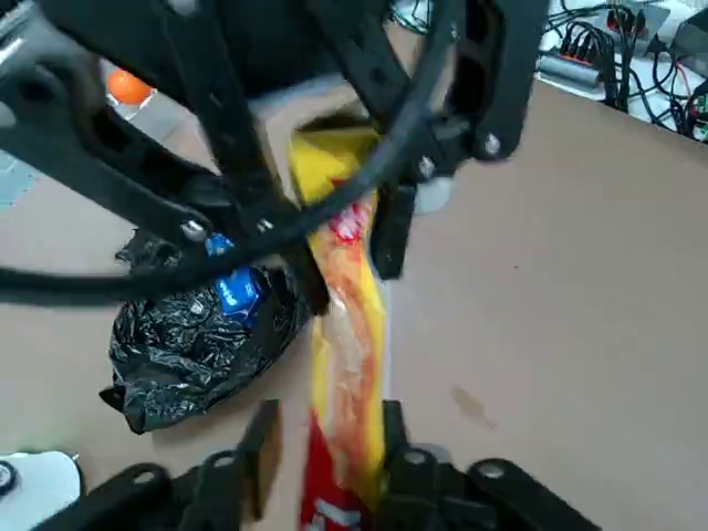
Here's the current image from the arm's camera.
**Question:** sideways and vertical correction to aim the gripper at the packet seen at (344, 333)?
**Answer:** right: 0.006 metres, up: 0.042 metres

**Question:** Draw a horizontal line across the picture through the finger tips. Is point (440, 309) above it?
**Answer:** yes

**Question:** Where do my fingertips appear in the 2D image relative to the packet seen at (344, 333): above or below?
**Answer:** below

